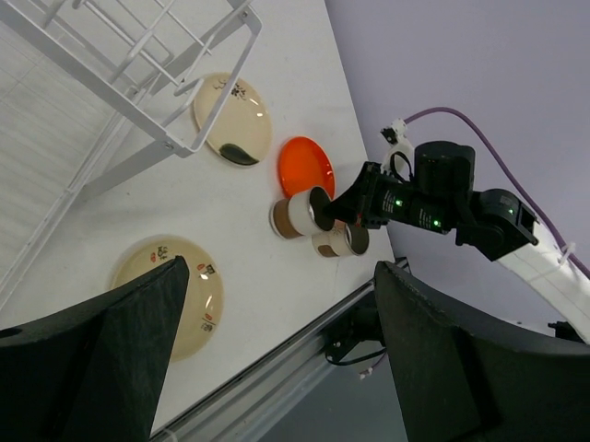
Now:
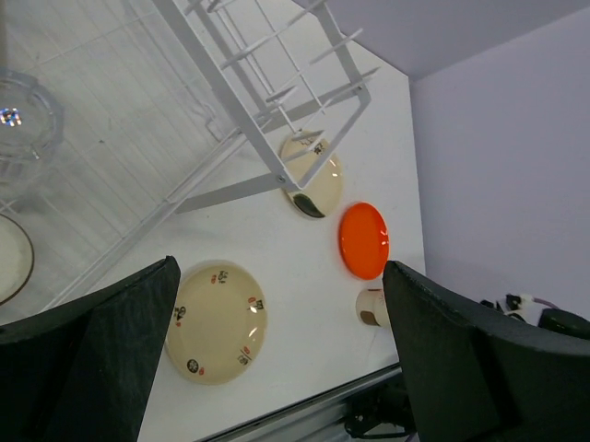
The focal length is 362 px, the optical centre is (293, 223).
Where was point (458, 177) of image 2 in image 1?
[390, 87]
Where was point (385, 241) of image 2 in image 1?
[330, 171]
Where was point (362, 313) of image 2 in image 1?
[320, 248]
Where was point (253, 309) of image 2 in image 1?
[203, 276]
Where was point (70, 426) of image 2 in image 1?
on the gripper
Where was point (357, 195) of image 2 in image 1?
[289, 130]
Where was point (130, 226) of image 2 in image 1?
[38, 228]
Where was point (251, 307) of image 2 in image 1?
[201, 274]
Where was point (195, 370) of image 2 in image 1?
hidden
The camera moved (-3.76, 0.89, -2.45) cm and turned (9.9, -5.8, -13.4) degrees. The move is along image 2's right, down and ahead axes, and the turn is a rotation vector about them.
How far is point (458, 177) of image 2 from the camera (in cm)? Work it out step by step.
Match in image 1: (390, 87)
Lens distortion: small
Corrected for the turn = (390, 87) rotated by (-9.9, 5.8, 13.4) degrees = (447, 180)
Parallax in x = 447 - 458 = -11 px
Pixels from centre = 447 - 293 = 154 px
Depth = (focal length * move right - pixels from centre * move ahead) / parallax = (362 * (-3.76) - 154 * (-2.45)) / (-11) = (-1361.12 - (-377.3)) / (-11) = -983.82 / (-11) = 89.4 cm
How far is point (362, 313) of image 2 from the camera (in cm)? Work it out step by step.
Match in image 1: (320, 248)
Lens distortion: small
Corrected for the turn = (320, 248) rotated by (-9.9, 5.8, 13.4) degrees = (344, 323)
Parallax in x = 344 - 362 = -18 px
Pixels from centre = 344 - 293 = 51 px
Depth = (focal length * move right - pixels from centre * move ahead) / parallax = (362 * (-3.76) - 51 * (-2.45)) / (-18) = (-1361.12 - (-124.95)) / (-18) = -1236.17 / (-18) = 68.7 cm
